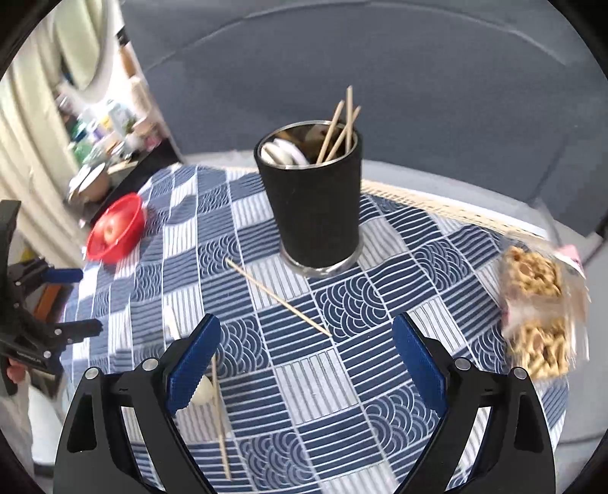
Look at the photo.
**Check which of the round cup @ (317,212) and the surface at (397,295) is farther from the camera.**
the surface at (397,295)

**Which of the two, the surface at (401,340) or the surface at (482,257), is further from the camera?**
the surface at (482,257)

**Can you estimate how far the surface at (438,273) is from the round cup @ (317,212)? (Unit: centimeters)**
18.9 cm

